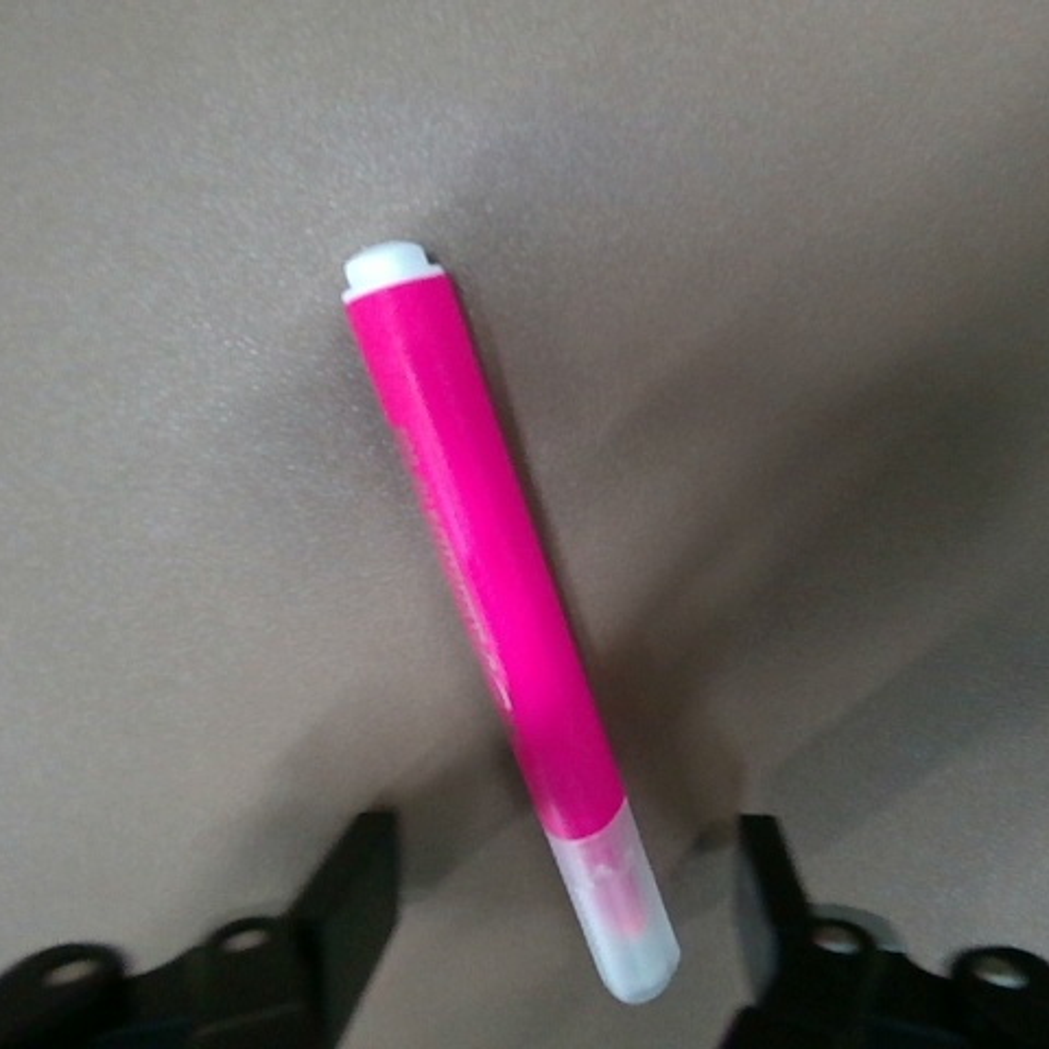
Operator: how long is the pink marker at pixel (492, 593) actually, not in the image
Robot: 13.8 centimeters
Operator: Grasp planning: width of the pink marker at pixel (492, 593)?
Robot: 1.5 centimeters
